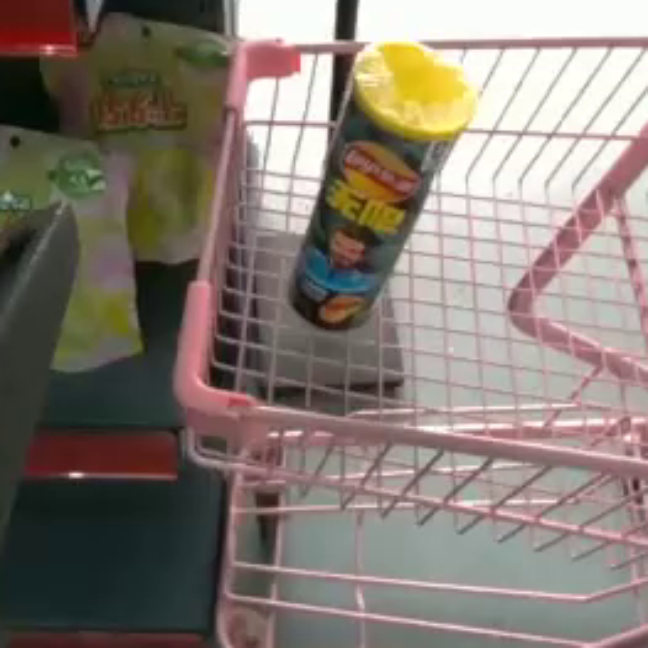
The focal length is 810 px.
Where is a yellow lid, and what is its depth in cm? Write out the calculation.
Location: (410, 85)
Endpoints: (356, 91), (474, 91)
Span in pixels = 474 - 356 = 118 px
Physical span ~ 6.5 cm
Depth = focal length * physical span / span in pixels = 810 * 6.5 / 118 = 44.6 cm
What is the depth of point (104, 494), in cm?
98.6
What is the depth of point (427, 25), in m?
1.883
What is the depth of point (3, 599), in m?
0.915
